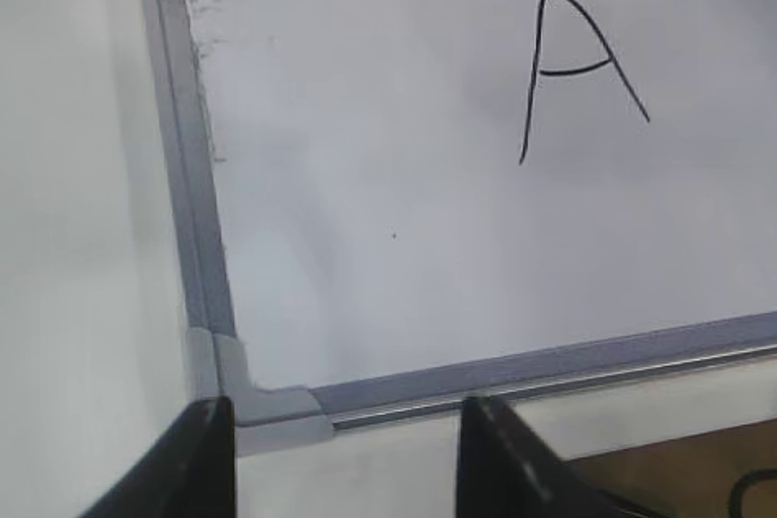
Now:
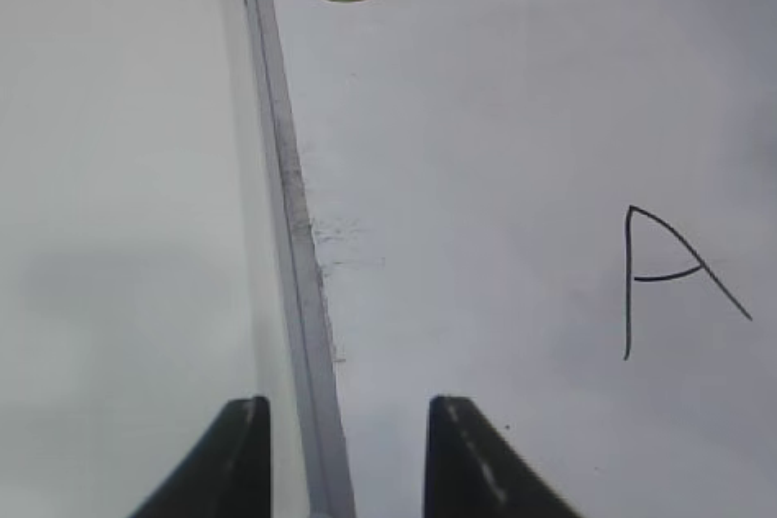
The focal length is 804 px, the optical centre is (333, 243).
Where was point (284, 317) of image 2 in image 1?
[155, 104]
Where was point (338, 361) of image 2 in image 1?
[218, 161]
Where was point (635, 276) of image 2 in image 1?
[541, 69]
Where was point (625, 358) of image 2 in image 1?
[519, 162]
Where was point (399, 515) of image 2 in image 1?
[280, 328]
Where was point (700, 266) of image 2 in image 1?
[609, 59]
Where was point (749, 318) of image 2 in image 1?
[647, 120]
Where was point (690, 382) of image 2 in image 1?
[580, 189]
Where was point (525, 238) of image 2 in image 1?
[429, 18]
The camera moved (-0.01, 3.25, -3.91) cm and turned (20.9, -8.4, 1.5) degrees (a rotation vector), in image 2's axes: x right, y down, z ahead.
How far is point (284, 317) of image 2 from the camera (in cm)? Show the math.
Same point in image 1: (155, 104)
Lens distortion: small
With the camera's turn undone = (155, 104) rotated by (-20.9, 8.4, -1.5) degrees = (277, 404)
Shift in y = 404 − 317 = 87 px
Pixels from centre = 404 − 243 = 161 px
Depth = (focal length × move down − pixels from centre × move ahead) ÷ shift = (804 × 3.25 − 161 × (-3.91)) ÷ 87 = (2613 − (-629.51)) ÷ 87 = 3242.51 ÷ 87 = 37.3 cm
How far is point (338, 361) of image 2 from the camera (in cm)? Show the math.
Same point in image 1: (218, 161)
Lens distortion: small
With the camera's turn undone = (218, 161) rotated by (-20.9, 8.4, -1.5) degrees = (338, 461)
Shift in y = 461 − 361 = 100 px
Pixels from centre = 461 − 243 = 218 px
Depth = (focal length × move down − pixels from centre × move ahead) ÷ shift = (804 × 3.25 − 218 × (-3.91)) ÷ 100 = (2613 − (-852.38)) ÷ 100 = 3465.38 ÷ 100 = 34.7 cm
